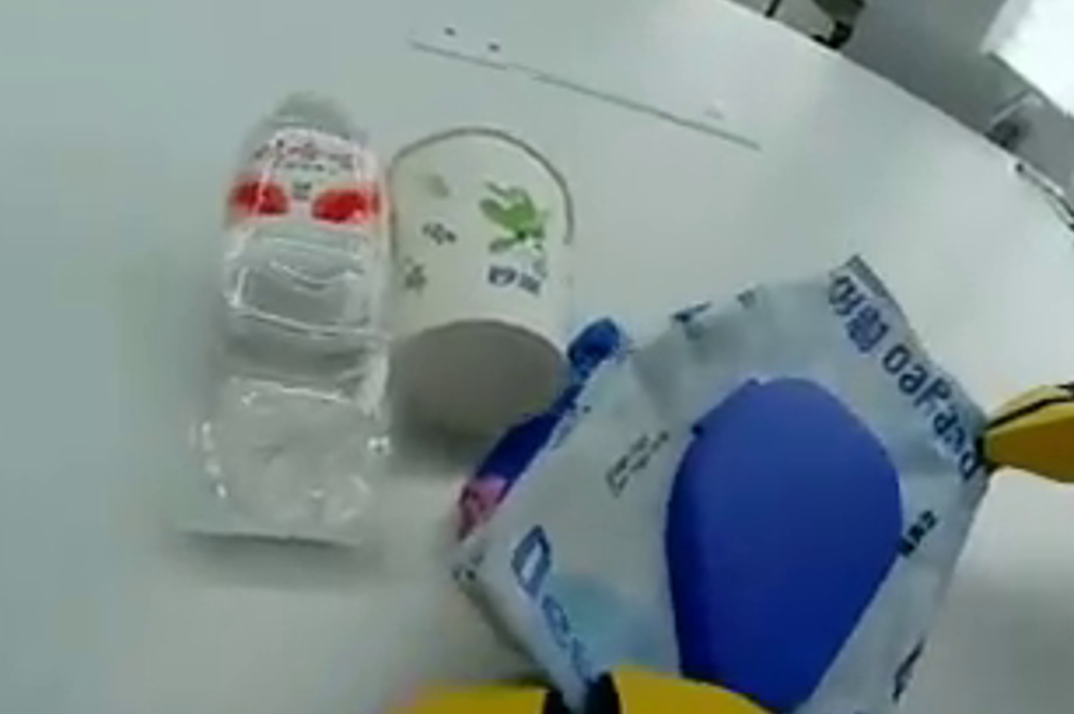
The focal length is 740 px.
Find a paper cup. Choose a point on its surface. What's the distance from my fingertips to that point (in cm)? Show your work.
Where the fingertips would meet: at (568, 634), depth: about 12.4 cm
Paper cup: at (481, 208), depth: about 22.2 cm
Ahead = object depth - fingertip depth = 22.2 - 12.4 = 9.8 cm
Right of the fingertips: about -2.9 cm
Down from the fingertips: about -9.4 cm
Straight-line distance = sqrt(ahead^2 + right^2 + down^2) = sqrt(9.8^2 + (-2.9)^2 + (-9.4)^2) = 13.9 cm
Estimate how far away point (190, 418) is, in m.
0.193
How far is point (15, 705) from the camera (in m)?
0.115
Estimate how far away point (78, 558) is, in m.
0.148
